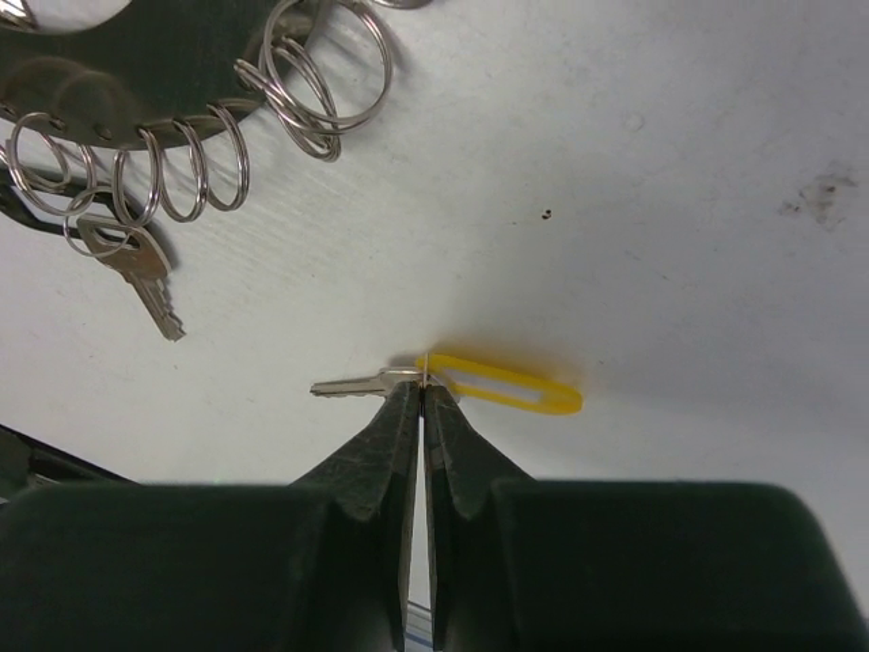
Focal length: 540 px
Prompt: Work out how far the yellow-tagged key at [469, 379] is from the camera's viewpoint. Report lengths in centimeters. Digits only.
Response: 15.5

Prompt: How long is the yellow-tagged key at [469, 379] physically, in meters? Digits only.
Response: 0.049

